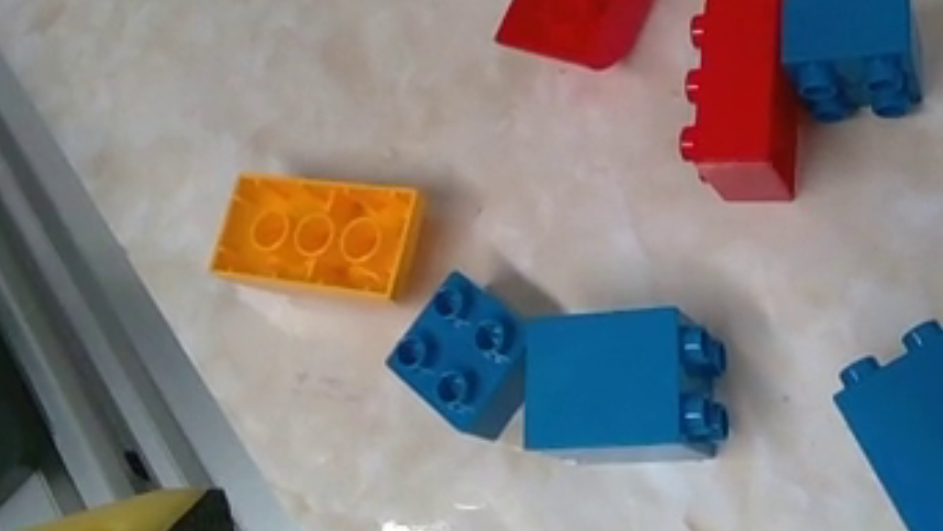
Prompt: Quick check: is the small blue four-stud lego at pixel <622, 383> narrow enough for fingers that open to 60 millimeters? Write 1 for yes and 0 for no.
Response: 1

Prompt: Camera stays still; the small blue four-stud lego at pixel <622, 383> moves. Right or left to be horizontally centred?
Response: Left

